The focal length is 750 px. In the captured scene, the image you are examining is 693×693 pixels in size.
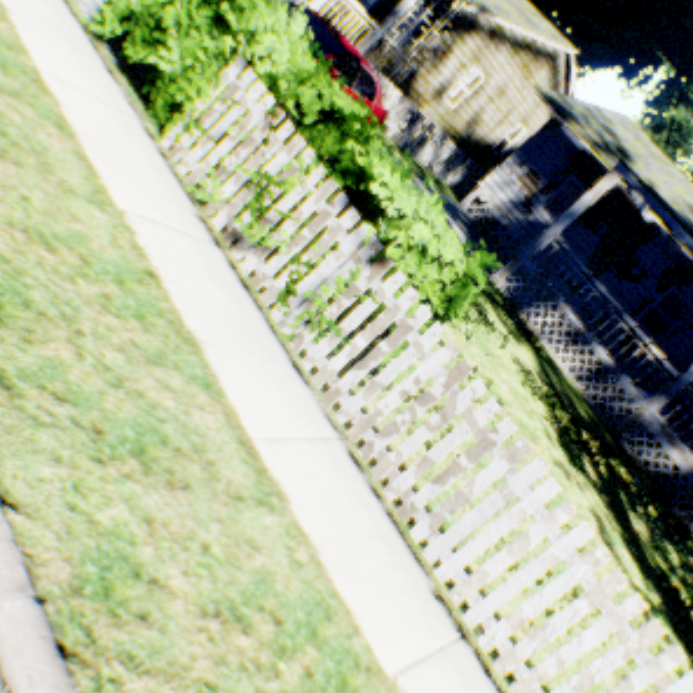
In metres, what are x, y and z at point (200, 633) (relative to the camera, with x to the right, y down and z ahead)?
(-0.65, 1.34, 3.70)

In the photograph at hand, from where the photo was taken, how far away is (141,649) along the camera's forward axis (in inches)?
134

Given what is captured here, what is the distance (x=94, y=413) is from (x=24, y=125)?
282 centimetres

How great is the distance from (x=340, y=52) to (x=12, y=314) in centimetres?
1092

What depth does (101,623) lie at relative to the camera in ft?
11.0

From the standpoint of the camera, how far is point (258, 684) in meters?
3.73

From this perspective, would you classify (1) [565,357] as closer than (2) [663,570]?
No

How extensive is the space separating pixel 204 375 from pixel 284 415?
74 centimetres

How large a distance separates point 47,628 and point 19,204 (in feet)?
9.70

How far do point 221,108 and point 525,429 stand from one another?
655 centimetres

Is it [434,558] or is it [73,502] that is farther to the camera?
[434,558]

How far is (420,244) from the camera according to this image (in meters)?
6.13

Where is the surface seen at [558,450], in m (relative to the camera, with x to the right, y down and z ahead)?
(3.52, 1.70, 11.93)

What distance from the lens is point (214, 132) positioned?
24.6ft

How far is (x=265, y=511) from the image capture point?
15.6 ft

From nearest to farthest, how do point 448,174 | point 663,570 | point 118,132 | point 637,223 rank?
point 118,132 < point 663,570 < point 637,223 < point 448,174

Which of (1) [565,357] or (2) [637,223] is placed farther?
(2) [637,223]

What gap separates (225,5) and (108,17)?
165 centimetres

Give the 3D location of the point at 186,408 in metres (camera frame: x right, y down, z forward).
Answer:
(-0.96, 0.38, 4.90)

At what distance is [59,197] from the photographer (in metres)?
5.58

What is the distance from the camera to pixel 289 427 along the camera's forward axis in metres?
5.71

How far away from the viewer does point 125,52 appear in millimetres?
8689

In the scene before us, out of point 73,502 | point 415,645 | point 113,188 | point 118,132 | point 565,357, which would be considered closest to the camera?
point 73,502
